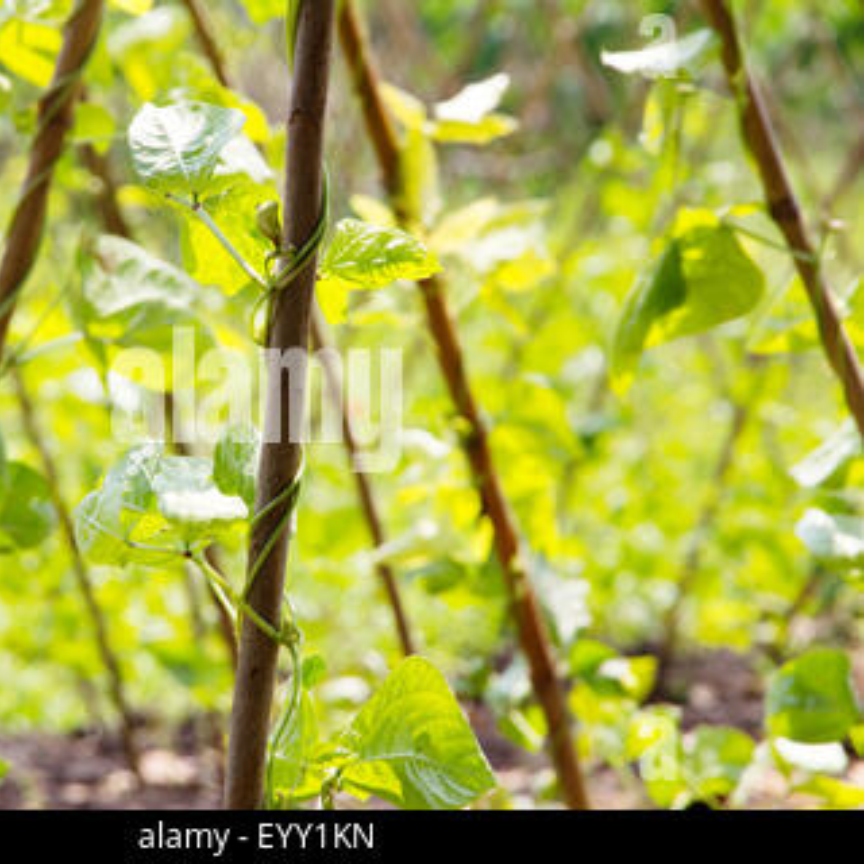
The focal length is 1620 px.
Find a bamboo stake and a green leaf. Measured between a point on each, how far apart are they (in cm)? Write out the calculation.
Bamboo stake: pixel (79, 579), depth ≈ 195.2 cm
Green leaf: pixel (689, 287), depth ≈ 129.5 cm
Offset in the image plane ≈ 63.3 cm
Depth offset = 195.2 - 129.5 = 65.7 cm
Straight-line distance = √(offset in the image plane² + depth offset²) = √(63.3² + 65.7²) = 91.2 cm
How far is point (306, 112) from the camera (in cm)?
106.6
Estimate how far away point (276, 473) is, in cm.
106.5
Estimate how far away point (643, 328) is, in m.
1.296
